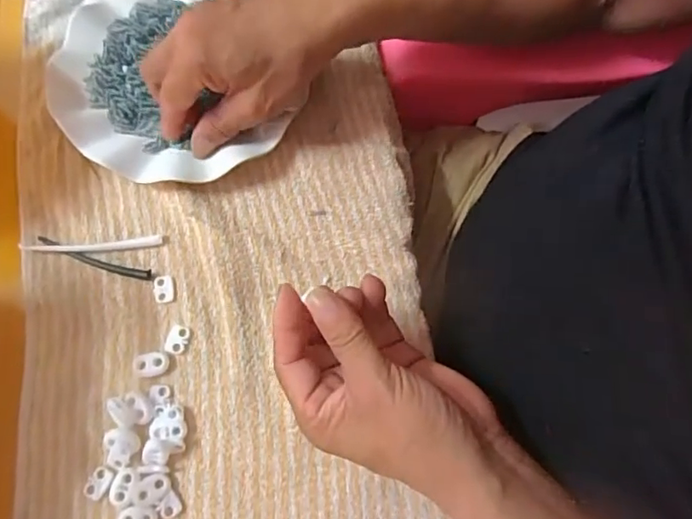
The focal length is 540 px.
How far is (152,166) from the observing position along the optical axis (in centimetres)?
37.7

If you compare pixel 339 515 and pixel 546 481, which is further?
pixel 339 515

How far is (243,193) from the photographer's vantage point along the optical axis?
391 millimetres

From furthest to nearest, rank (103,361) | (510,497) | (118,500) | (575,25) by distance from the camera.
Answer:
(575,25), (103,361), (118,500), (510,497)

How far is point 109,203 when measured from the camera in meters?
0.39

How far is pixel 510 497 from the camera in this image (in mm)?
265

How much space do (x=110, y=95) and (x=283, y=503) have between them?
308 mm

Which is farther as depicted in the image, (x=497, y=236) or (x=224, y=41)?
(x=497, y=236)

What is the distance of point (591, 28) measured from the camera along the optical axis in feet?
1.34

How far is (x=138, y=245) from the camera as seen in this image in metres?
0.37

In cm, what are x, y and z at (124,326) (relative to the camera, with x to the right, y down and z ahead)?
(-14.7, 4.4, 36.1)

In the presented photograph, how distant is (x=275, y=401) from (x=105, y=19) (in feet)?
1.03

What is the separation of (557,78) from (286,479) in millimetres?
371

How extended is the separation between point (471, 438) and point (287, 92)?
0.781 feet

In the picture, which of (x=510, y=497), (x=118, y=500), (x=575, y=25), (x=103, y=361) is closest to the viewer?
(x=510, y=497)

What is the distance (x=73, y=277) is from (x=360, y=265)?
0.644 feet

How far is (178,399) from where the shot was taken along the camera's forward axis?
34.6cm

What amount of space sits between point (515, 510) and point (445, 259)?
19.6 centimetres

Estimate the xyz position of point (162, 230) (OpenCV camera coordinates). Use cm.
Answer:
(-12.9, -2.0, 38.3)

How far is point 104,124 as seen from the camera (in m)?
0.40

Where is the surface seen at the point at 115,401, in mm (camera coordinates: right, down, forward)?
(-143, 88, 337)

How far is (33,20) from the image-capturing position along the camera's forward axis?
43.5 centimetres

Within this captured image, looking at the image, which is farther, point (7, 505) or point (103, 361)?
point (7, 505)
